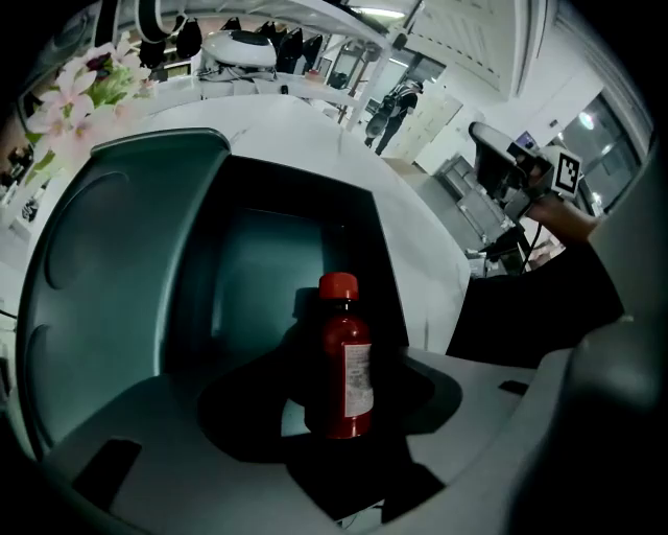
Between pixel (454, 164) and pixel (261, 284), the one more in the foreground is pixel (261, 284).
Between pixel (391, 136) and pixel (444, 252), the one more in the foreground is pixel (444, 252).
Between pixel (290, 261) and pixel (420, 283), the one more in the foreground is pixel (290, 261).
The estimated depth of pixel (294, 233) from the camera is 14.3 centimeters.
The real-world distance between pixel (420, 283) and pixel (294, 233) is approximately 17.6 centimeters.
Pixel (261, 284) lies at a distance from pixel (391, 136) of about 322.8 centimeters.
